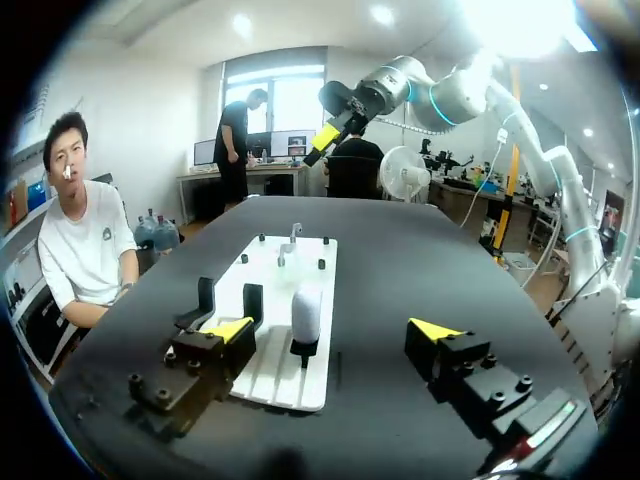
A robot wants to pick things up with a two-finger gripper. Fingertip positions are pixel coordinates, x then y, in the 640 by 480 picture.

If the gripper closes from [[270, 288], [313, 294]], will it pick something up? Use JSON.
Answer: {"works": false, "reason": "misses"}

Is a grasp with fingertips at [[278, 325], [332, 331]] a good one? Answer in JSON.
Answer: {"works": true}

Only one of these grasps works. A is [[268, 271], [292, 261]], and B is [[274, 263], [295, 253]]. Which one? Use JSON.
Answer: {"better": "B", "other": "finger_hits_object"}

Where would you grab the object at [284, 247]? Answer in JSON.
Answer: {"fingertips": [[272, 261], [299, 256]]}

